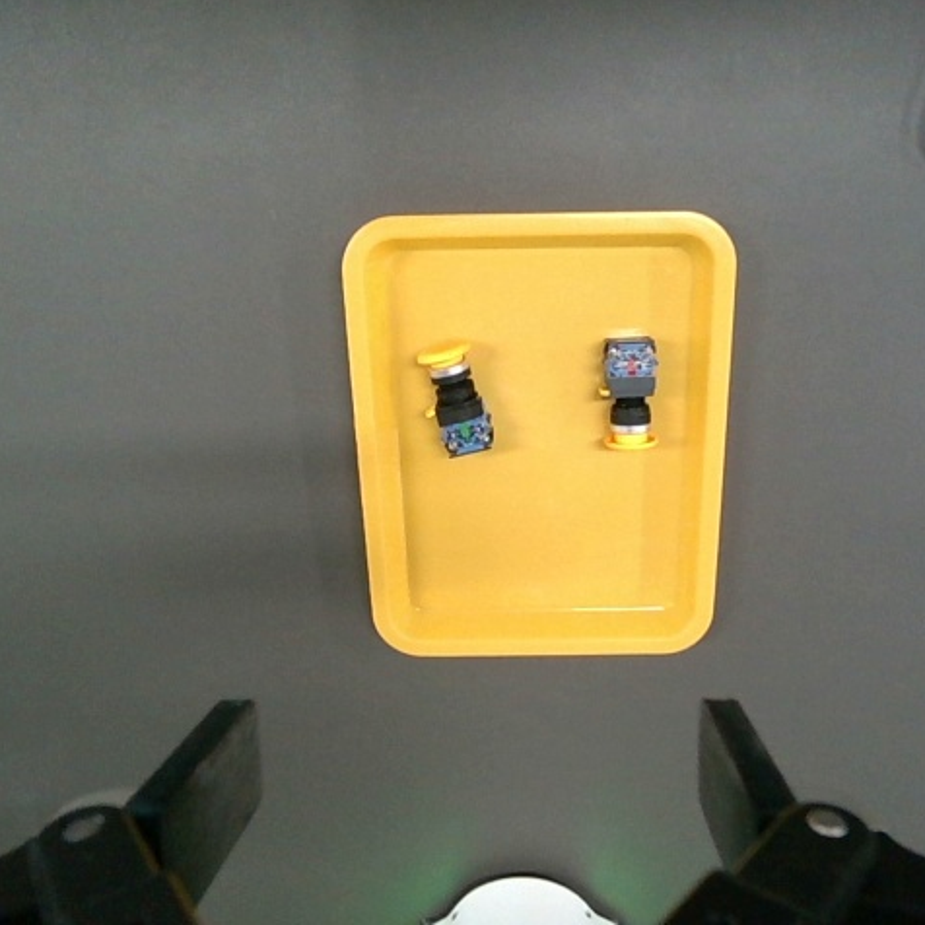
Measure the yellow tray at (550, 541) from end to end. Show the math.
Real size ~ 33.1 cm
Edges: (539, 214), (545, 653)
Apparent size = sqrt((545 - 539)**2 + (653 - 214)**2) = 439 px
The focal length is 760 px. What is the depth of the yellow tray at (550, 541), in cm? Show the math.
Distance = focal length * real size / apparent size = 760 * 33.1 / 439 = 57.3 cm
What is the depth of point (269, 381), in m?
0.561
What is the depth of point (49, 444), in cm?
58.0
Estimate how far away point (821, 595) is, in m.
0.604
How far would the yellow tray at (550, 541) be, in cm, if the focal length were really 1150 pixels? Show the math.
Distance = focal length * real size / apparent size = 1150 * 33.1 / 439 = 86.7 cm
